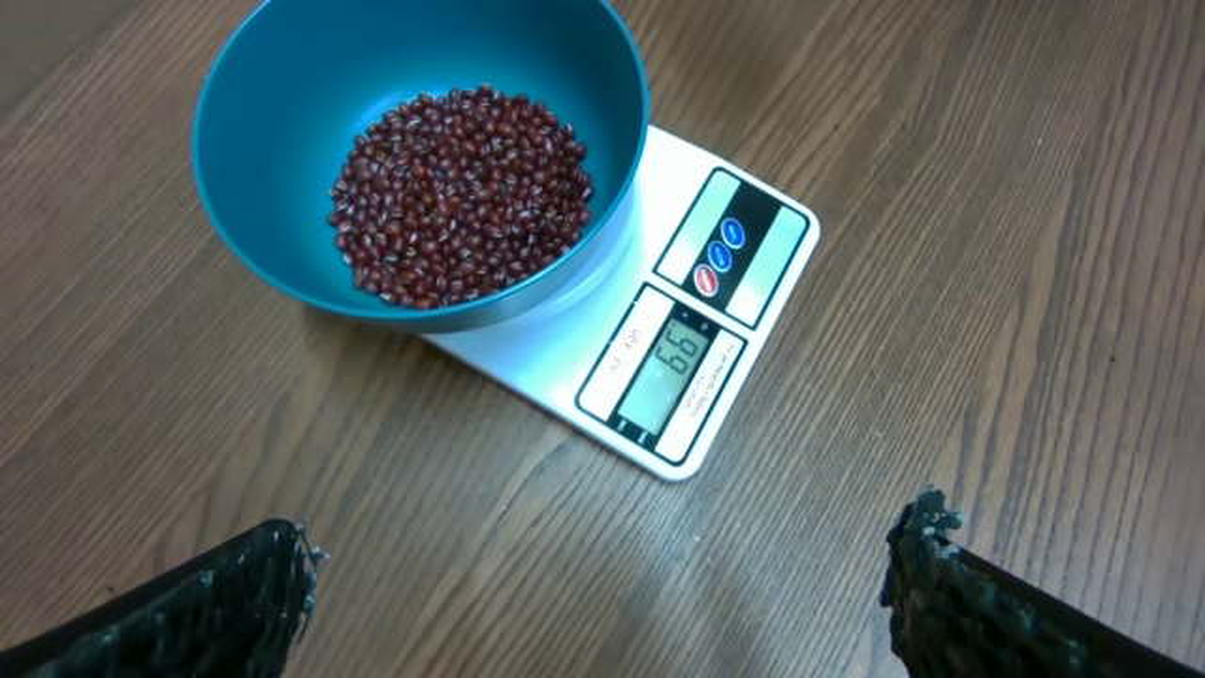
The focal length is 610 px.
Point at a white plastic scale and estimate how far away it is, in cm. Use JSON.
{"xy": [629, 355], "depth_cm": 27.7}
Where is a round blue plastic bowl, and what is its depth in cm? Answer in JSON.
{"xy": [324, 59], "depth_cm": 26.5}
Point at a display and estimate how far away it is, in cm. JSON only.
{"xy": [674, 355], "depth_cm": 27.9}
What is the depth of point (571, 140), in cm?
28.3
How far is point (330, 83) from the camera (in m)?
0.273
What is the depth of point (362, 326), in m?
0.306
